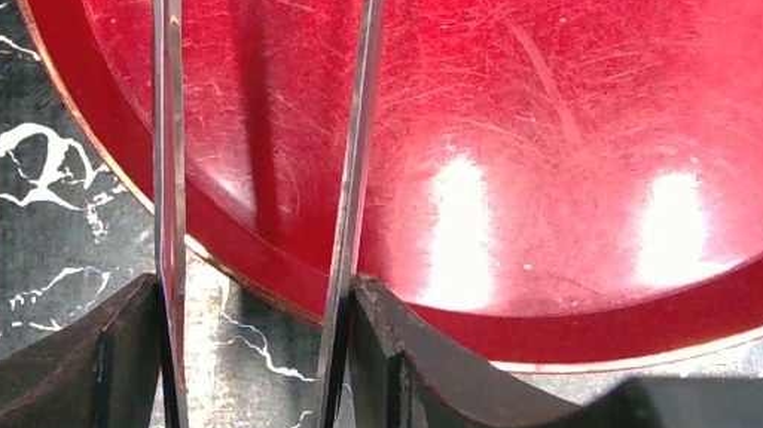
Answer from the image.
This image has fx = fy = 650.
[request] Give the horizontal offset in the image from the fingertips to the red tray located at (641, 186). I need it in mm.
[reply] 112 mm to the right
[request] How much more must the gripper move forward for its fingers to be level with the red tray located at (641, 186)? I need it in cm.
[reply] 4.2 cm
